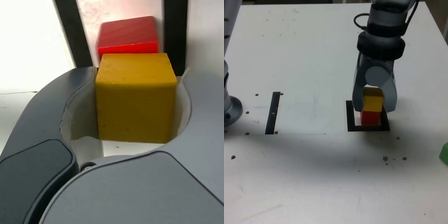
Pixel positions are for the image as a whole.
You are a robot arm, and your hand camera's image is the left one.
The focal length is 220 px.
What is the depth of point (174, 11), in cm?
15.9
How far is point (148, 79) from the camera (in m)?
0.106
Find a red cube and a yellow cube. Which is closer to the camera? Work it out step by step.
Red cube: at (128, 35), depth ≈ 14.6 cm
Yellow cube: at (136, 96), depth ≈ 10.6 cm
Depths: 10.6 < 14.6
Closer: yellow cube
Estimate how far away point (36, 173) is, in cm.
6.5
